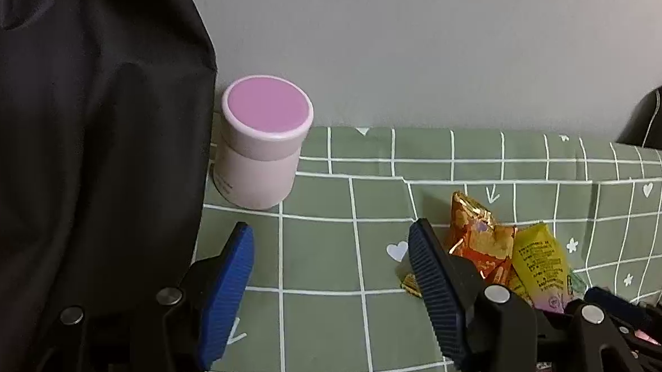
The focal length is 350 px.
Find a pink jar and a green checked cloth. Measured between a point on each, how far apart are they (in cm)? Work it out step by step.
Pink jar: pixel (263, 142), depth ≈ 16.8 cm
Green checked cloth: pixel (322, 349), depth ≈ 16.2 cm
Difference in the image plane ≈ 11.5 cm
Depth difference = 16.8 - 16.2 = 0.6 cm
Total distance = √(difference in the image plane² + depth difference²) = √(11.5² + 0.6²) = 11.5 cm
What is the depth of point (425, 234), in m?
0.106
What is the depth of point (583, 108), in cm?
25.7
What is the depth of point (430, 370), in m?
0.165
